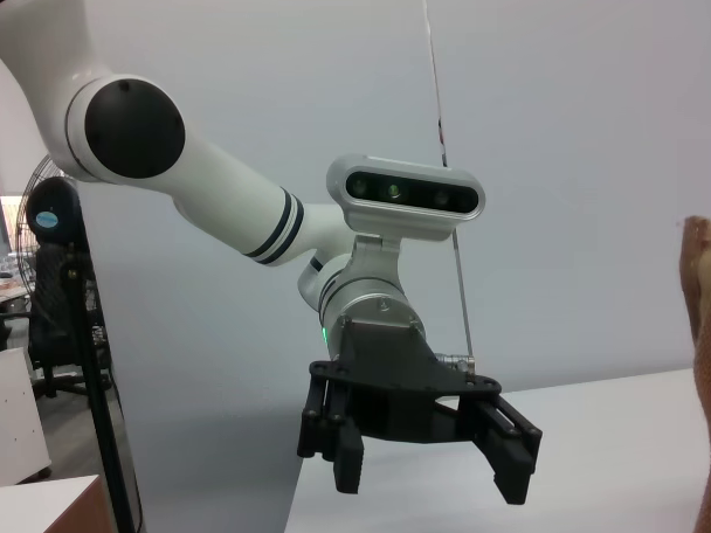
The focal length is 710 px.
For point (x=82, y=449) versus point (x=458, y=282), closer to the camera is point (x=458, y=282).
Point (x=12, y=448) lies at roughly 3.42 m from the camera.
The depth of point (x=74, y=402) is 4.72 m.
